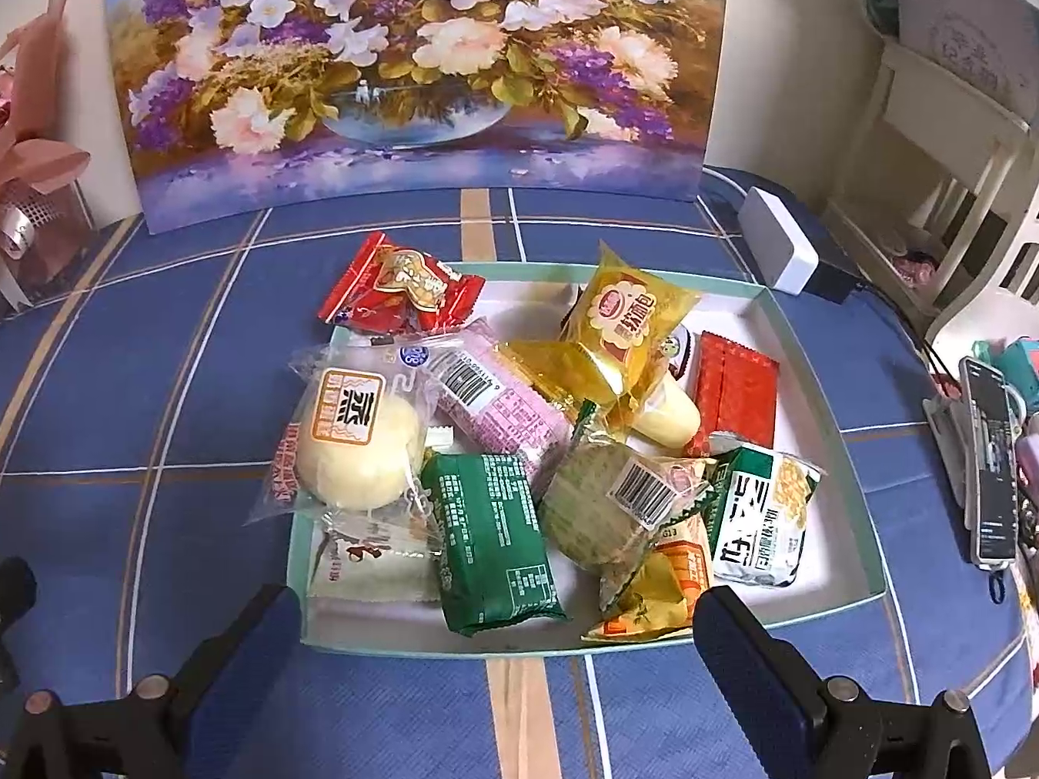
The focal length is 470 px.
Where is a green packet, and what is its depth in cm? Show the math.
Pixel: (493, 541)
Edges: (474, 453), (506, 626)
Span in pixels = sqrt((506 - 474)^2 + (626 - 453)^2) = 176 px
Actual span ≈ 7.3 cm
Distance = focal length * actual span / span in pixels = 470 * 7.3 / 176 = 19.5 cm
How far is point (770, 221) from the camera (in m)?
0.335
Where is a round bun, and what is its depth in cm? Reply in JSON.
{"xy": [359, 460], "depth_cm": 17.7}
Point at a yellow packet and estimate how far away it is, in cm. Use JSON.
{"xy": [628, 318], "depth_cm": 21.2}
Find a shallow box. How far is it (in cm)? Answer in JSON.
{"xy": [816, 402], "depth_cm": 24.9}
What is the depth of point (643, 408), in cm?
21.9
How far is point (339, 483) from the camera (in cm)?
17.7
